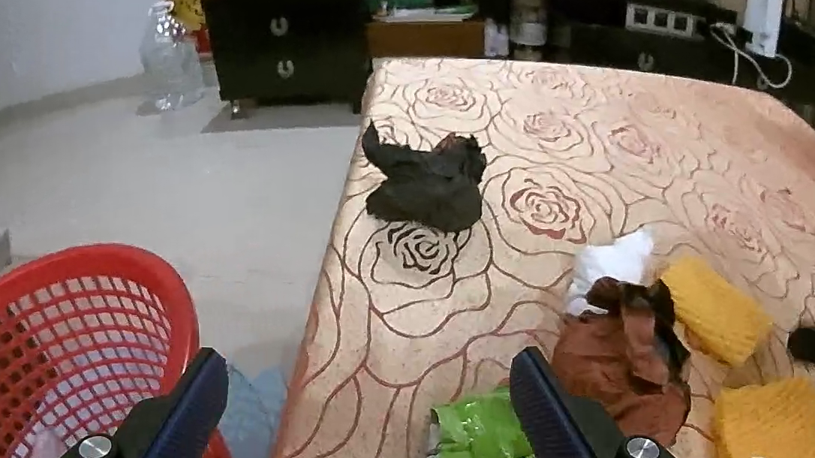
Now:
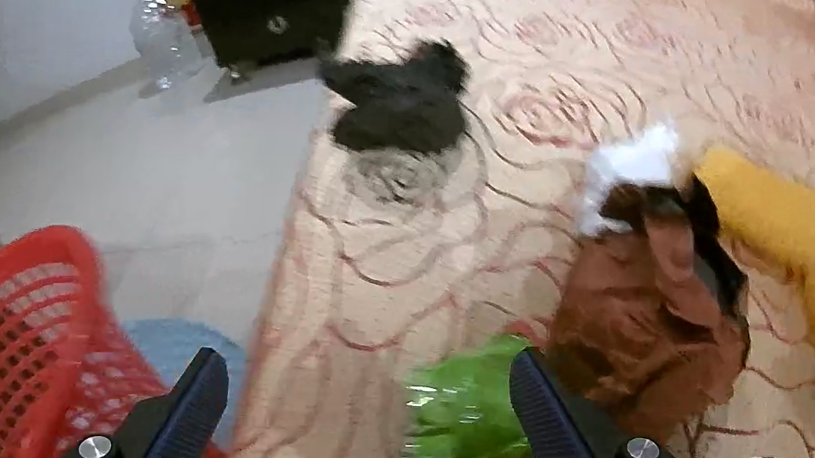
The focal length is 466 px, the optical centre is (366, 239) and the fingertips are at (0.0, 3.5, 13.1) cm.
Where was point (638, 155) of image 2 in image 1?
[618, 256]
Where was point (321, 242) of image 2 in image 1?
[354, 295]
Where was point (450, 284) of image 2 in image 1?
[461, 342]
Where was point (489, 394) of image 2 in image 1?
[497, 426]
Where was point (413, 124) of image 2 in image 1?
[441, 207]
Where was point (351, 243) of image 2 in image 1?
[379, 299]
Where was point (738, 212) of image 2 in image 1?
[692, 308]
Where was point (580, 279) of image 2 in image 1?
[567, 347]
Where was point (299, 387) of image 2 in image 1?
[337, 412]
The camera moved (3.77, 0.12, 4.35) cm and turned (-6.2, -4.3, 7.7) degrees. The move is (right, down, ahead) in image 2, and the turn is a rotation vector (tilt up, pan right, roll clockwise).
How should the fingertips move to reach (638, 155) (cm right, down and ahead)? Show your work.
Same point in image 1: (618, 256)
Lens distortion: noticeable, but triangulation still works here
Without the rotation = (618, 256) rotated by (6.2, 4.3, -7.7) degrees = (663, 167)
Parallax in x = 663 − 638 = 25 px
Pixels from centre = 663 − 366 = 297 px
Depth = (focal length × move right − pixels from centre × move ahead) / parallax = (466 × 3.77 − 297 × 4.35) / 25 = (1756.82 − 1291.95) / 25 = 464.87 / 25 = 18.6 cm
Right of the camera ≈ 12.6 cm
Down from the camera ≈ -3.9 cm
Offset = (right, down, depth) − fingertips = (12.6, -3.9, 18.6) − (0.0, 3.5, 13.1) = (12.6, -7.4, 5.5) cm
Between the fingers? no
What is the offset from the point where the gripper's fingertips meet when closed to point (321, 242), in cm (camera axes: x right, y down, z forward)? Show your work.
Same point in image 1: (354, 295)
Lens distortion: small
Without the rotation = (354, 295) rotated by (6.2, 4.3, -7.7) degrees = (393, 243)
Parallax in x = 393 − 321 = 72 px
Pixels from centre = 393 − 366 = 27 px
Depth = (focal length × move right − pixels from centre × move ahead) / parallax = (466 × 3.77 − 27 × 4.35) / 72 = (1756.82 − 117.45) / 72 = 1639.37 / 72 = 22.8 cm
Right of the camera = (x − centre x) × depth / focal length = (321 − 366) × 22.8 / 466 = -2.2 cm
Down from the camera = (y − centre y) × depth / focal length = (242 − 239) × 22.8 / 466 = 0.1 cm
Offset = (right, down, depth) − fingertips = (-2.2, 0.1, 22.8) − (0.0, 3.5, 13.1) = (-2.2, -3.4, 9.7) cm
Between the fingers? no
